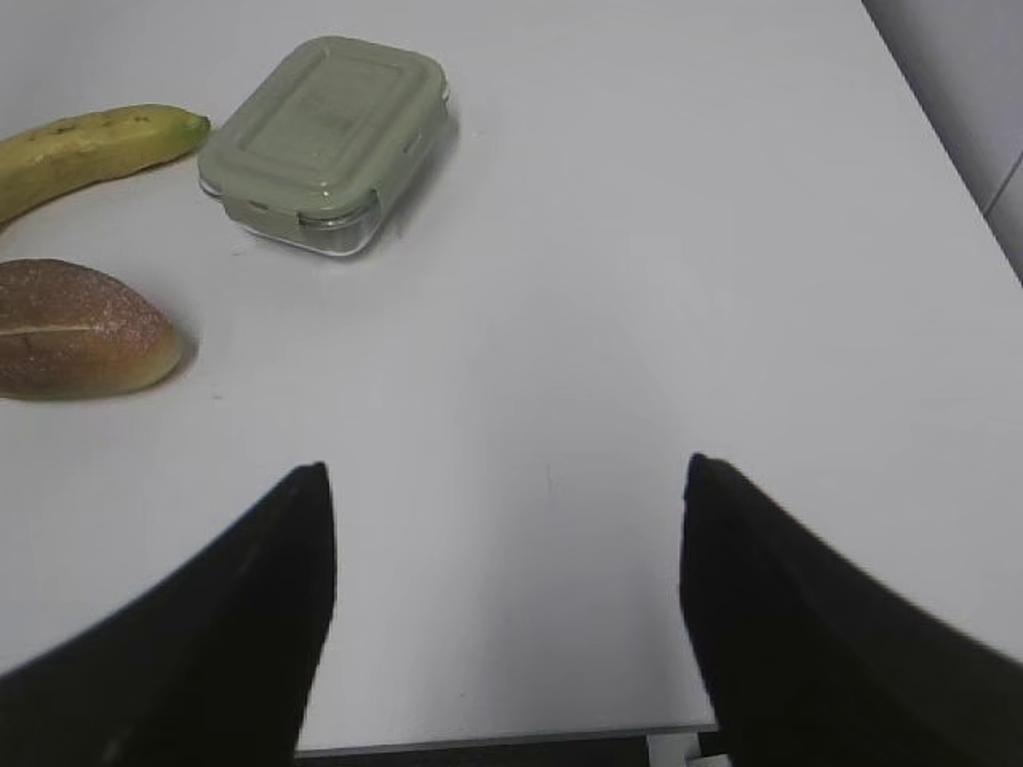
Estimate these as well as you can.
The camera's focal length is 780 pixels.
Between the bread and the banana, the more distant from the lens is the banana.
A gripper closing on the lunch box needs an opening of about 10.7cm.
The distance from the camera to the lunch box is 42.1cm.
